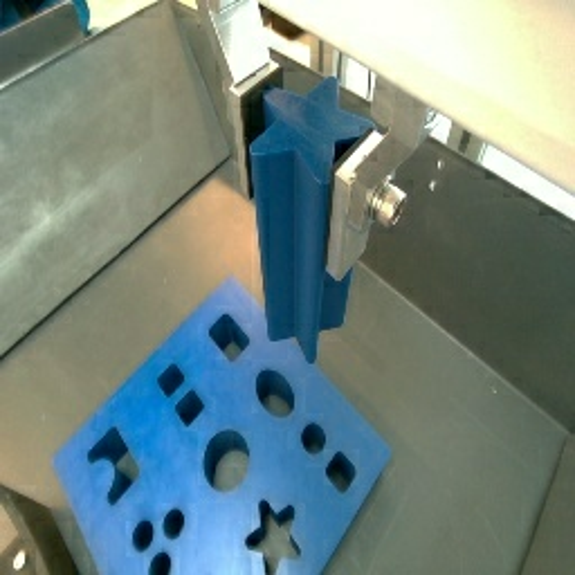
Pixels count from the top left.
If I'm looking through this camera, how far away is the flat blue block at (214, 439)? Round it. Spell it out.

thirty-four centimetres

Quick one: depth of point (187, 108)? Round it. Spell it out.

fifty-five centimetres

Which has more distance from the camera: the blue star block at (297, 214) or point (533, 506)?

point (533, 506)

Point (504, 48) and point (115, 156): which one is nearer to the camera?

point (504, 48)

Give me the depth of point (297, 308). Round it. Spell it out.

sixteen centimetres

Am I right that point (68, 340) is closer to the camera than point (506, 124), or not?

no

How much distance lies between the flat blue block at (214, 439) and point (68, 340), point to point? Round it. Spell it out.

twenty-four centimetres

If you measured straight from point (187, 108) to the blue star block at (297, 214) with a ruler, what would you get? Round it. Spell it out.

forty-nine centimetres

